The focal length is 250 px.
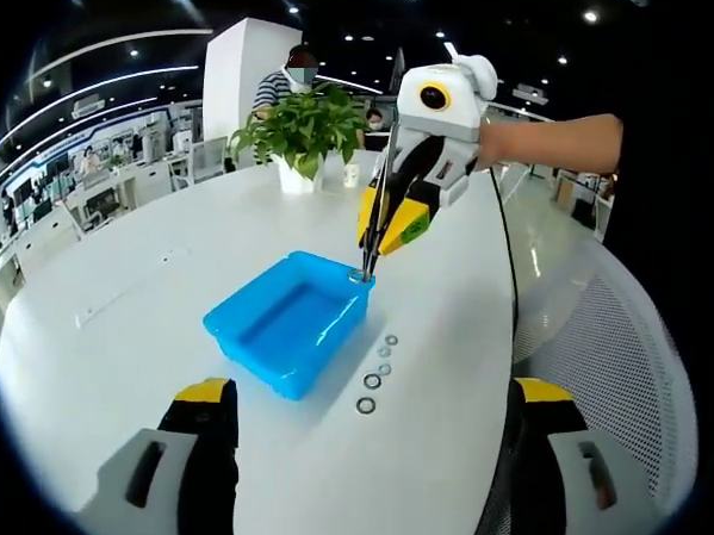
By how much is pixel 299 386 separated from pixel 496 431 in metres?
0.191

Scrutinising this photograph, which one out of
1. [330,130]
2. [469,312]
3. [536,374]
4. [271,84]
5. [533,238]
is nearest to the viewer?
[536,374]

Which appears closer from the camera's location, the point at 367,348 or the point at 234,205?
the point at 367,348

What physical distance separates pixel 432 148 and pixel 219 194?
768 millimetres

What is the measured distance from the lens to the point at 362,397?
0.216m

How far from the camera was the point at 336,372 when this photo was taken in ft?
0.785

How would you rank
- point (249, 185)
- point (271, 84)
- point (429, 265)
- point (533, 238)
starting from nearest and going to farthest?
point (429, 265), point (249, 185), point (271, 84), point (533, 238)

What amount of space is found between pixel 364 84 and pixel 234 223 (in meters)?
5.930

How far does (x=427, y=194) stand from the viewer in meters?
0.178

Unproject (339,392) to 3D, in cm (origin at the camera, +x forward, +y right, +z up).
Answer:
(22.0, -1.8, -12.0)

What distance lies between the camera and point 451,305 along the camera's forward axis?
1.091 feet

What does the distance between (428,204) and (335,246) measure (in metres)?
0.300

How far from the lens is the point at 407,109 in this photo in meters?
0.189

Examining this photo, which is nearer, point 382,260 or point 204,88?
point 382,260

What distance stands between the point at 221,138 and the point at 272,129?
6.874ft

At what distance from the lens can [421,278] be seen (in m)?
0.387

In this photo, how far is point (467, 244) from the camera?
1.621 feet

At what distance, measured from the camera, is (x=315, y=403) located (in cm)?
20.8

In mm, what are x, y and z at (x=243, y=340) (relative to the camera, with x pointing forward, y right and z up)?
(260, -131, -83)

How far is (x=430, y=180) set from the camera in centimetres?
18.3

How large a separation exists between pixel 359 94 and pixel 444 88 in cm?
642.4

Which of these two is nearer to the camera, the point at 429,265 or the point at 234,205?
the point at 429,265

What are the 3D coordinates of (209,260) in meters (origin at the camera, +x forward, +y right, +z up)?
(0.402, -0.270, 0.014)
